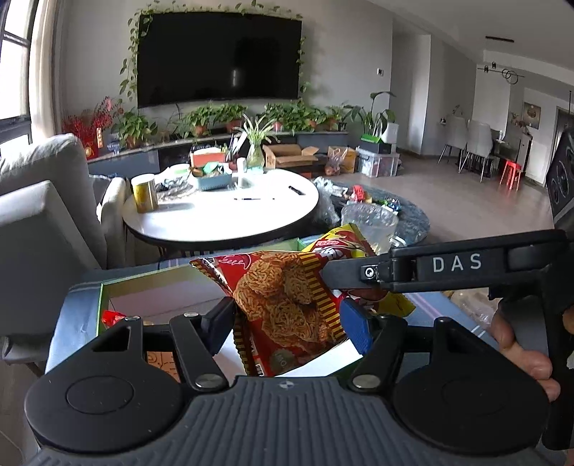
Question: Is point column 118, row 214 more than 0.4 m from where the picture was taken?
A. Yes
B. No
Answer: A.

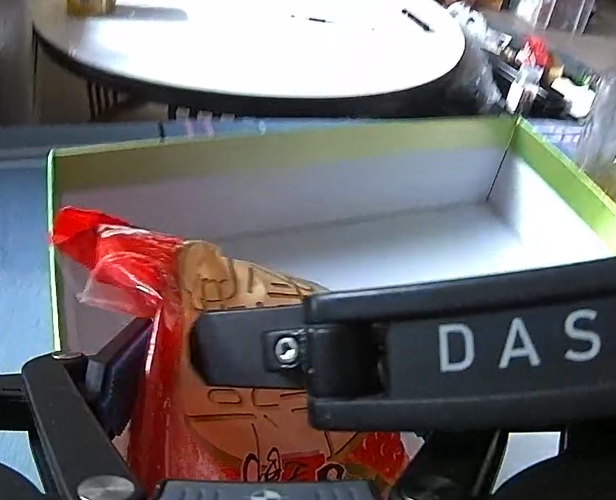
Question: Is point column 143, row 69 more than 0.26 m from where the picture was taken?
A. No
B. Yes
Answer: B.

